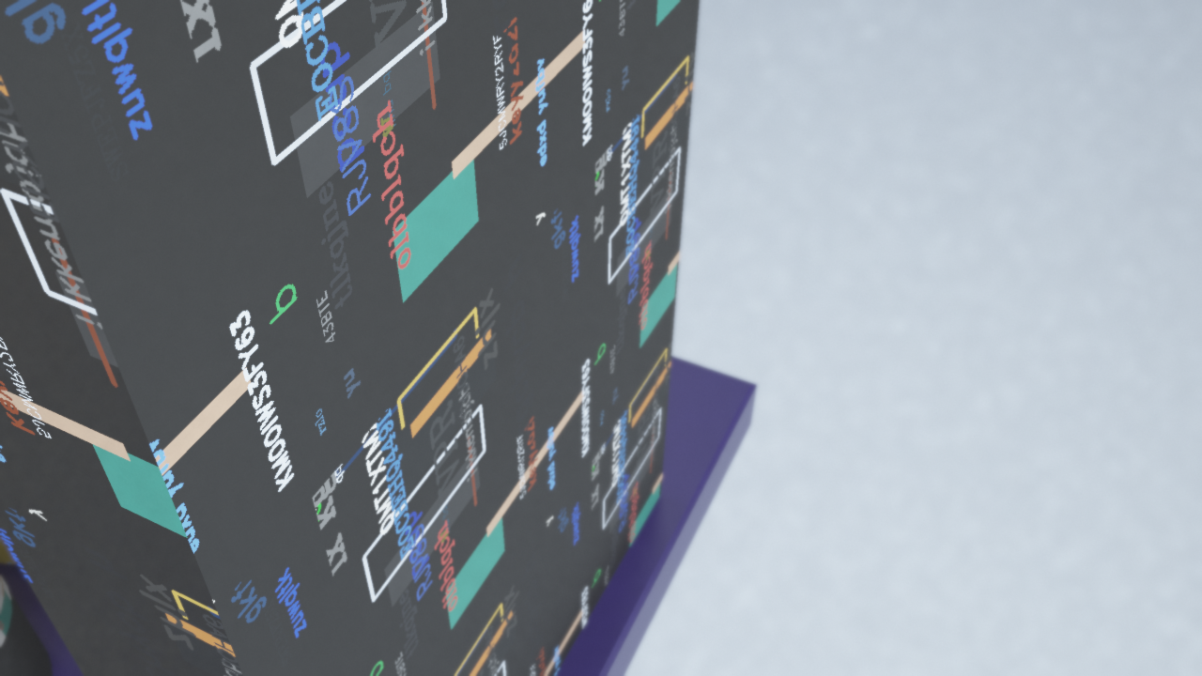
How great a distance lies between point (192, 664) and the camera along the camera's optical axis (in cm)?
20.6

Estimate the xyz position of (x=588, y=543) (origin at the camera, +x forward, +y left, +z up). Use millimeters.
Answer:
(372, 4, -66)

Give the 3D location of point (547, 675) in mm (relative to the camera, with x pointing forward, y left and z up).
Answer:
(380, 17, -111)

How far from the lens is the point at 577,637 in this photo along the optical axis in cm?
39.9

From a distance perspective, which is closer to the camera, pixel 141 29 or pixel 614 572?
pixel 141 29

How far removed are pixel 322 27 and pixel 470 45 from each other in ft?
0.14

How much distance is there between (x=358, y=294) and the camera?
0.19 m

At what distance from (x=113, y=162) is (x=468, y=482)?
0.14 m

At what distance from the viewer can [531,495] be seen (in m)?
0.30

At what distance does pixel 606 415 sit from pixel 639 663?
3.527ft

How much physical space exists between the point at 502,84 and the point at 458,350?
5.5 centimetres

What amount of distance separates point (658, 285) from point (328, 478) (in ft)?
0.55

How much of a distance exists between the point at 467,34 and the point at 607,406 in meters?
0.16

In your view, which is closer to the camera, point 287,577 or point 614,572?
point 287,577

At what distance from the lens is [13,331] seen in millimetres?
152

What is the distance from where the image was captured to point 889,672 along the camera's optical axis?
4.433 ft

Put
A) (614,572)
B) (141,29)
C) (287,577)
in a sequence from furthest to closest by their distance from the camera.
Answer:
1. (614,572)
2. (287,577)
3. (141,29)

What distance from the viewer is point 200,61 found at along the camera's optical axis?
0.459 feet

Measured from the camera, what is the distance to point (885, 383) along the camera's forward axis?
1683mm

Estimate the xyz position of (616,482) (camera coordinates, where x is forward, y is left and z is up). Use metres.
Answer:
(0.379, -0.005, -0.047)

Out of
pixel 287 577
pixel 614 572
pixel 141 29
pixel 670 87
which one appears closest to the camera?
pixel 141 29

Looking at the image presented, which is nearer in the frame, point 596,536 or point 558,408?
point 558,408

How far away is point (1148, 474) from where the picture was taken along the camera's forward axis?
156.8 centimetres
